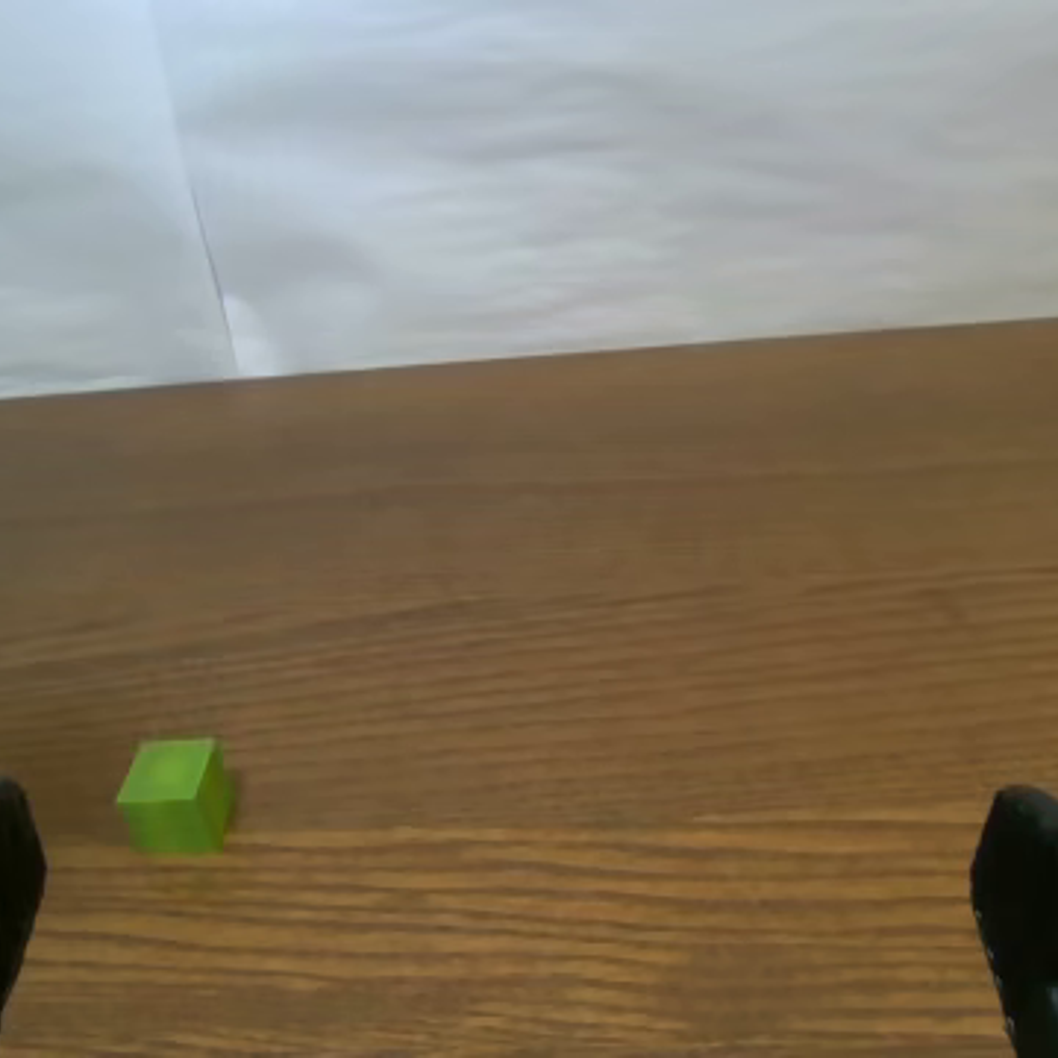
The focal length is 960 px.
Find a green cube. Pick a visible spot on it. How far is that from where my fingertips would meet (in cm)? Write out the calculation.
Where the fingertips would meet: pixel (510, 824), depth ~ 9.8 cm
Green cube: pixel (174, 794), depth ~ 30.5 cm
Ahead = object depth - fingertip depth = 30.5 - 9.8 = 20.7 cm
Right of the fingertips ~ -10.6 cm
Down from the fingertips ~ 5.2 cm
Total distance = sqrt(ahead**2 + right**2 + down**2) = sqrt(20.7**2 + (-10.6)**2 + 5.2**2) = 23.8 cm
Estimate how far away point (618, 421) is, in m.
0.544
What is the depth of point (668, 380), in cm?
58.6
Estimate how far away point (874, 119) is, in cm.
54.7
